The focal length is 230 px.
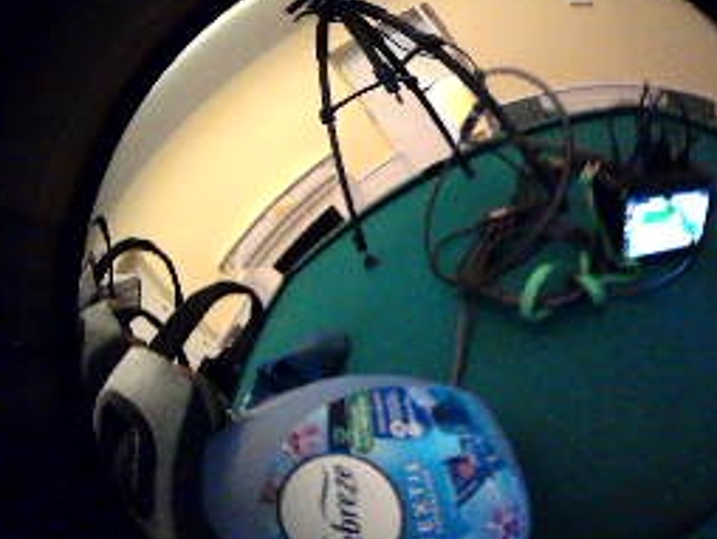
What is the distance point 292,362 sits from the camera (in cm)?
35.2

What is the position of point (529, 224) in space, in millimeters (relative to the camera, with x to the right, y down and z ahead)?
(249, -78, 278)

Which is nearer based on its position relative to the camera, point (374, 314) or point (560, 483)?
point (560, 483)

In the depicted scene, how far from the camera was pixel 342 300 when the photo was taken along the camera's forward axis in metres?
0.59

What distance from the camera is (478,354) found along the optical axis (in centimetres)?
21.1

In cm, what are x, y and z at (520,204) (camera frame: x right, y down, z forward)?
(25.7, -11.9, 30.8)

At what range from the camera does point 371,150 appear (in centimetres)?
282.3

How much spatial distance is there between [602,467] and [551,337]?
0.14m

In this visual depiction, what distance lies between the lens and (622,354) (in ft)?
0.28

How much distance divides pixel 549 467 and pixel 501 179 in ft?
2.00

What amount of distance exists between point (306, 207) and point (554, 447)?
2.84 meters

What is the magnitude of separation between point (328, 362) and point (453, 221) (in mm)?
388

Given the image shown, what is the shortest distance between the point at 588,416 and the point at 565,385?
0.120 ft

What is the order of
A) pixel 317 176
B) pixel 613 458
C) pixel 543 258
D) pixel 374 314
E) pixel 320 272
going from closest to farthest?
pixel 613 458 → pixel 543 258 → pixel 374 314 → pixel 320 272 → pixel 317 176

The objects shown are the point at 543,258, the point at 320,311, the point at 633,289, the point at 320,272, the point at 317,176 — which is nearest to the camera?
the point at 633,289

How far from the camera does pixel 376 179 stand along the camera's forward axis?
9.574 ft

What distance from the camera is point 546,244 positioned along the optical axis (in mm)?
242

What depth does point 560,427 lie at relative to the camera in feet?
0.32

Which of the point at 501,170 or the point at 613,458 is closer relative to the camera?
the point at 613,458

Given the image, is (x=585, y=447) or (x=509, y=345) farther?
(x=509, y=345)

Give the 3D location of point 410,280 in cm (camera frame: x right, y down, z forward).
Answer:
(9.7, 2.1, 42.4)

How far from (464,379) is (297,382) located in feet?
0.85

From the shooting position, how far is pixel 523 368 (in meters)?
0.16
